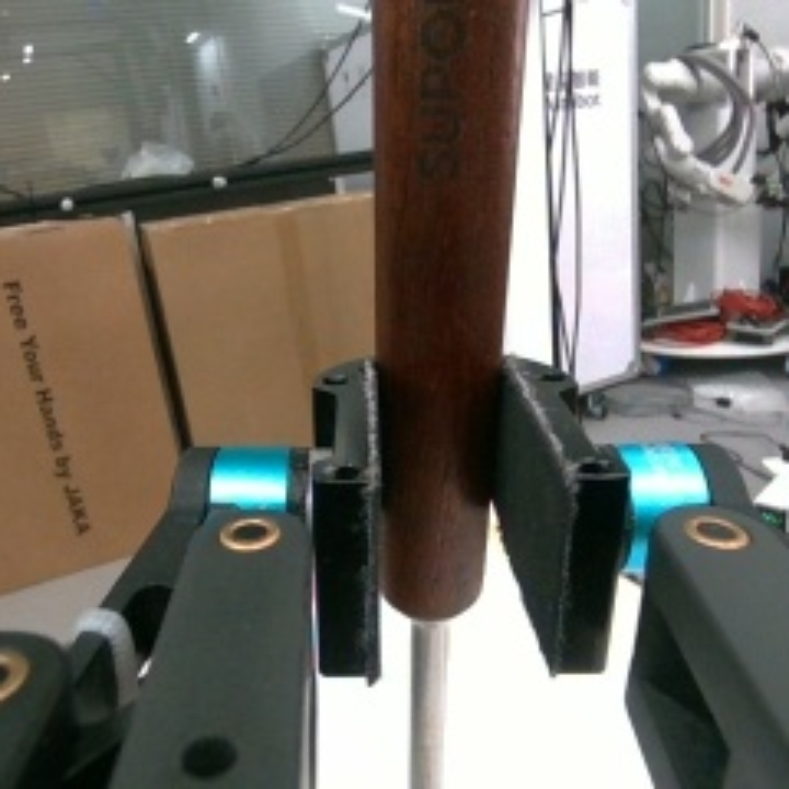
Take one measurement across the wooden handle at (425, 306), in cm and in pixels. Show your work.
Real size ≈ 1.9 cm
Edges: (374, 303), (506, 312)
Apparent size = sqrt((506 - 374)^2 + (312 - 303)^2) = 132 px
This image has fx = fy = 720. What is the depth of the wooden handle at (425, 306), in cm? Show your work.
Distance from the camera = focal length * real size / apparent size = 720 * 1.9 / 132 = 10.4 cm
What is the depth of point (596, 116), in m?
2.340
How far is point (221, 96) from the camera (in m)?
2.521
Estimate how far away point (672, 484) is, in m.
0.082
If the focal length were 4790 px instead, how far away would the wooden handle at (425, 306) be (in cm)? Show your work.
Distance from the camera = focal length * real size / apparent size = 4790 * 1.9 / 132 = 68.9 cm
